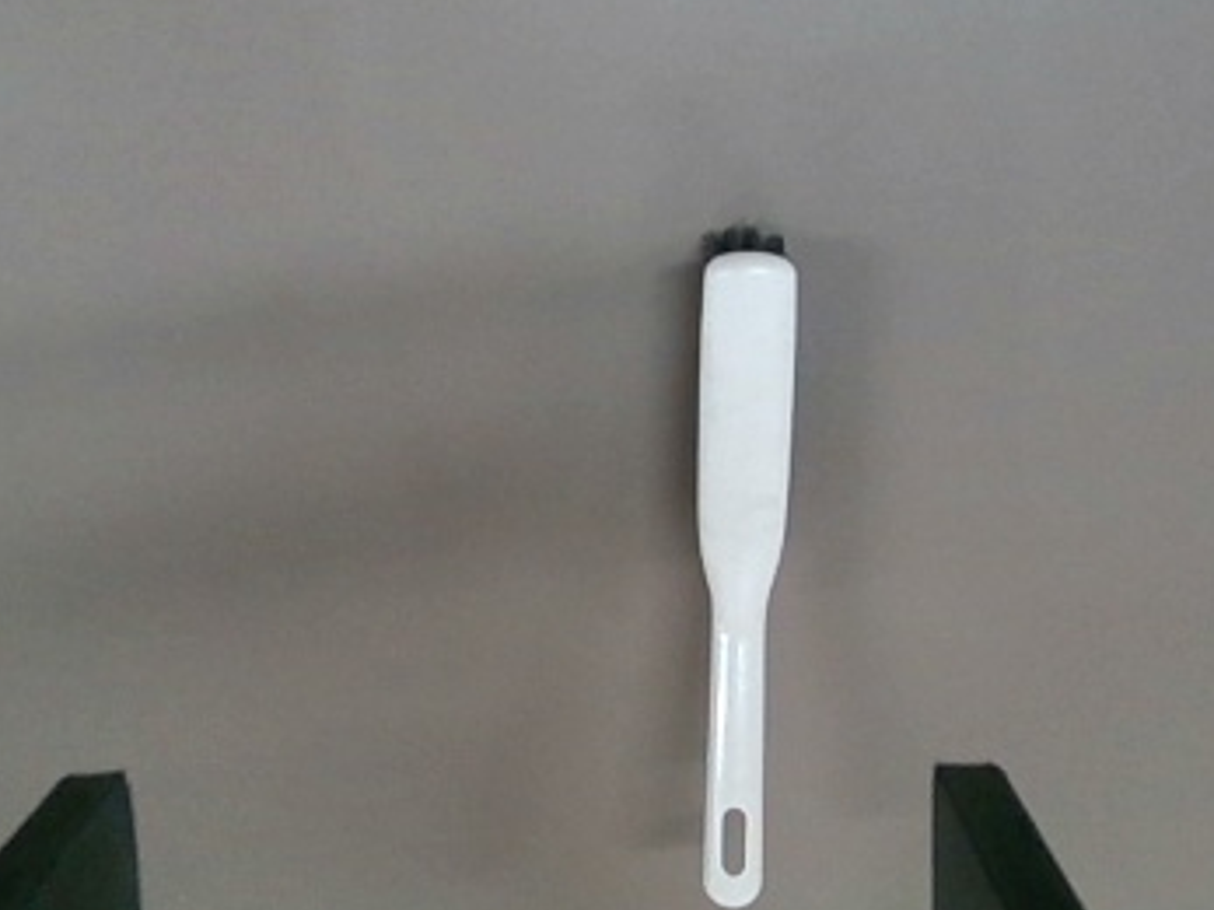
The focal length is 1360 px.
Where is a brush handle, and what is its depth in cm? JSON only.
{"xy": [736, 652], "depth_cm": 60.4}
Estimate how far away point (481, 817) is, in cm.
65.6
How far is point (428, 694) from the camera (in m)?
0.64
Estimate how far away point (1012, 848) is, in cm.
12.9
